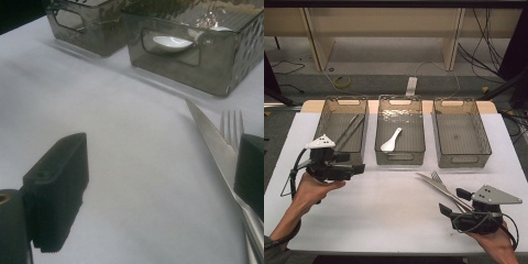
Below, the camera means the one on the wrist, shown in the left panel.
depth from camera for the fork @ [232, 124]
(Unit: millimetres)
241 millimetres

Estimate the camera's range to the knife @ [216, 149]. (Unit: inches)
8.3 inches

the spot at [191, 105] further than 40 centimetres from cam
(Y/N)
N

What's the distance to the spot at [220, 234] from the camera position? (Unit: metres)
0.170 metres

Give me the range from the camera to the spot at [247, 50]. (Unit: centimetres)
25.0 centimetres

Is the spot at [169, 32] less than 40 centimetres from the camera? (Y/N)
Y

